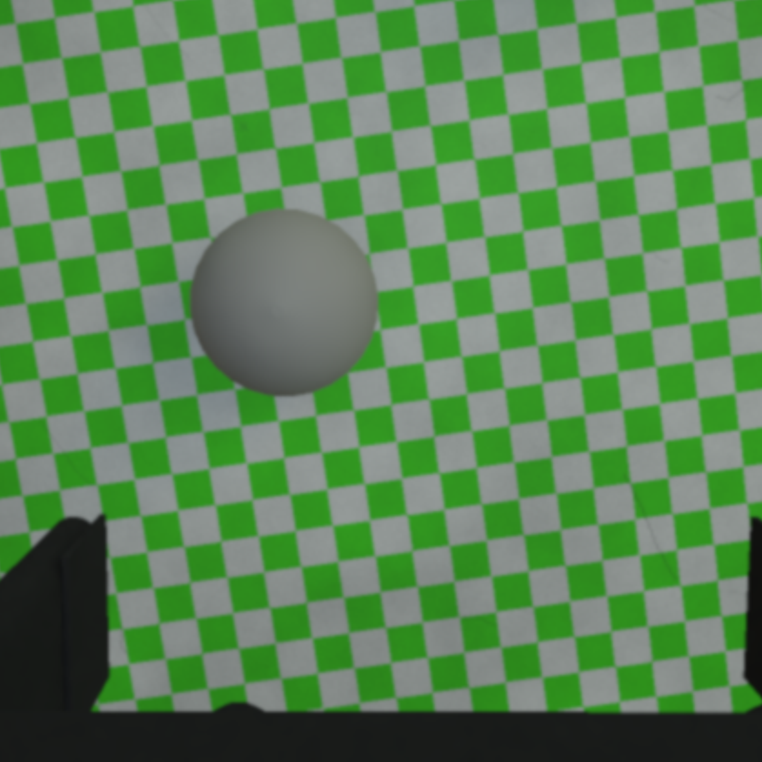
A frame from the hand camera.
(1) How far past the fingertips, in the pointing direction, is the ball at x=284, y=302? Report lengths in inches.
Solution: 4.7
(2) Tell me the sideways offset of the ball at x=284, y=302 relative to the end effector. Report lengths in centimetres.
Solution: left: 2.6
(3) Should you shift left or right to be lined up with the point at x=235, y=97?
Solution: left
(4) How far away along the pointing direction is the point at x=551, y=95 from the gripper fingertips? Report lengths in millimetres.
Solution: 170
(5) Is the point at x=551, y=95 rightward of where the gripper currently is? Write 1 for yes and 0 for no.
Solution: 1
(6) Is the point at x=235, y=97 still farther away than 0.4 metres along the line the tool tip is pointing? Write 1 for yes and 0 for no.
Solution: 0
